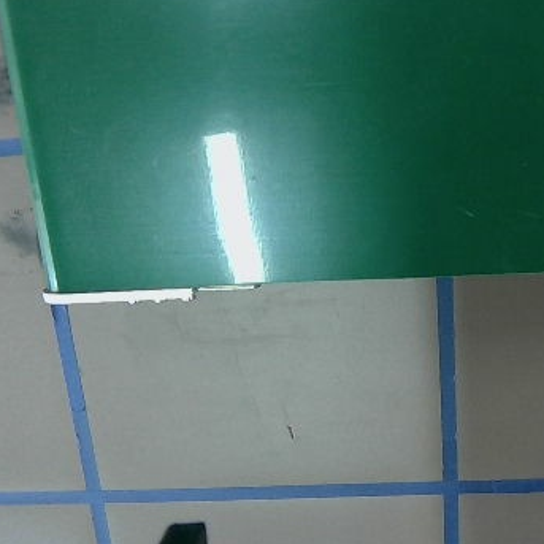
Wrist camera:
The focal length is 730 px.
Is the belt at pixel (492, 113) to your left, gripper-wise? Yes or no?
No

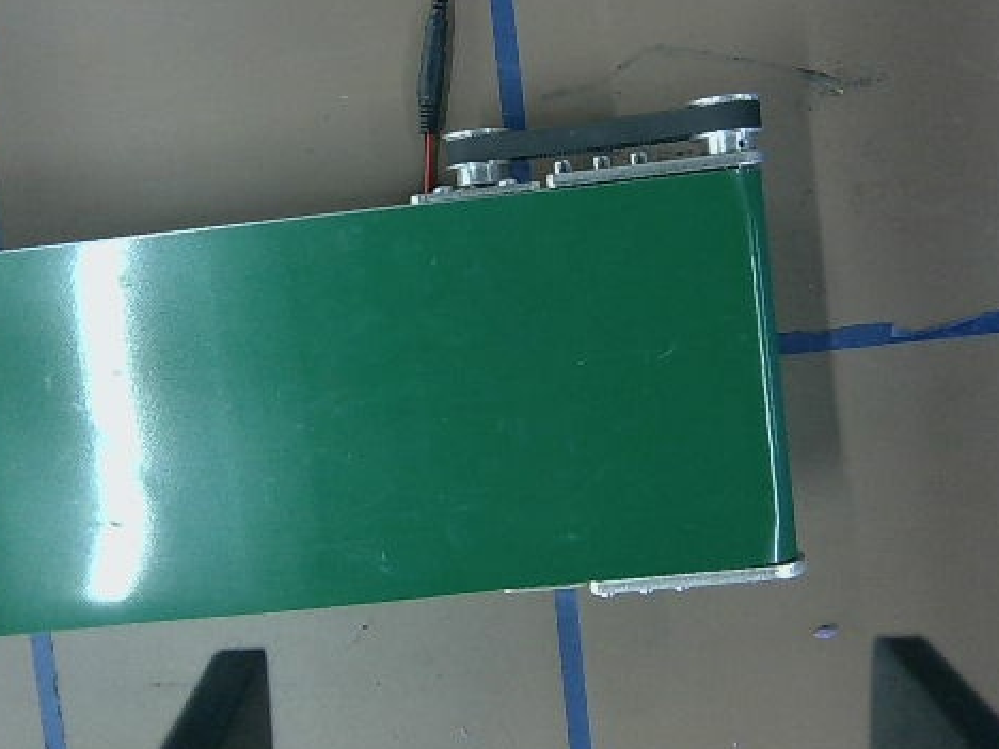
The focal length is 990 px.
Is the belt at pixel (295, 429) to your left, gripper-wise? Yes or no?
Yes

